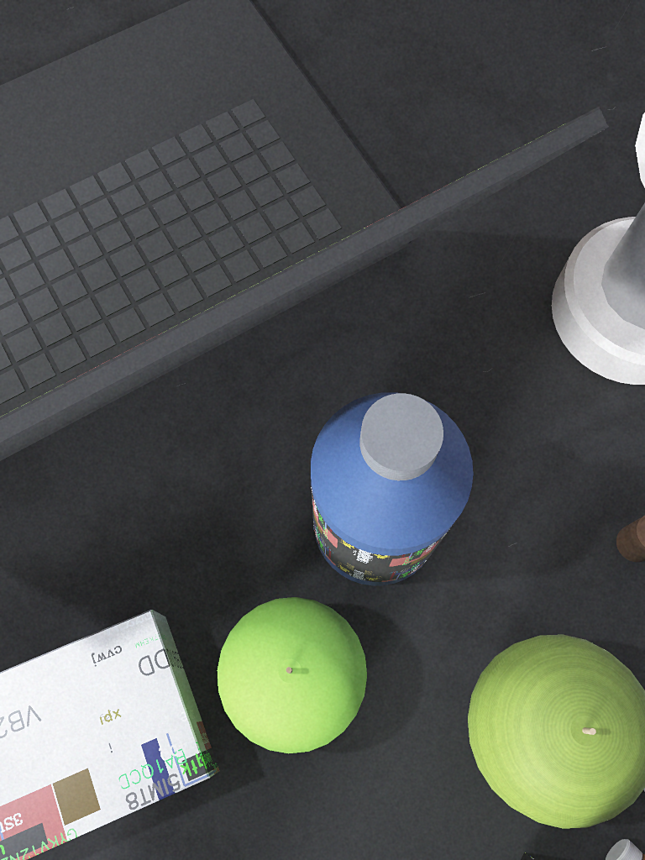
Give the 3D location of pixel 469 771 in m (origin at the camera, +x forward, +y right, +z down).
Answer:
(0.407, 0.074, 0.172)

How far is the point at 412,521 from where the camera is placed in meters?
0.32

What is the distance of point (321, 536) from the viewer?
15.60 inches

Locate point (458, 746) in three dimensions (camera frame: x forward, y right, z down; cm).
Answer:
(41.1, 6.9, 16.0)

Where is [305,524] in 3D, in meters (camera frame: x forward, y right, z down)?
(0.448, -0.009, 0.052)

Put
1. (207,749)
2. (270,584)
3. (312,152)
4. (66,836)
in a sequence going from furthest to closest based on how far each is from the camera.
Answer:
1. (312,152)
2. (270,584)
3. (207,749)
4. (66,836)

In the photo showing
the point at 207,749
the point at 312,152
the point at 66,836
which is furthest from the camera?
the point at 312,152

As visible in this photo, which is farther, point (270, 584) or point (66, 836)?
point (270, 584)

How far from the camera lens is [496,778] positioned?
35.8 cm

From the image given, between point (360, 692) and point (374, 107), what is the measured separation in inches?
14.65

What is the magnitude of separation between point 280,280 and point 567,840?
0.31 metres

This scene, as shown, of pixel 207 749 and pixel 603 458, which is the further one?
pixel 603 458

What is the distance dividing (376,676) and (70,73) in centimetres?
42.4

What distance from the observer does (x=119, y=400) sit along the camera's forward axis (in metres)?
0.47

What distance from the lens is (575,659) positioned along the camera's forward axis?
0.36 metres

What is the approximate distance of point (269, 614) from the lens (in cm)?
37.8

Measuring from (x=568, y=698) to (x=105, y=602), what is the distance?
23.9 centimetres

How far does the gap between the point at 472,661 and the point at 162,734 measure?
16.1 centimetres

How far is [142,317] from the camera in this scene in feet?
1.56

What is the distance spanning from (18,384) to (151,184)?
149mm

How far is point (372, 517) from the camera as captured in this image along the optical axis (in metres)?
0.32

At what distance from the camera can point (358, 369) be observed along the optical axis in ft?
1.56
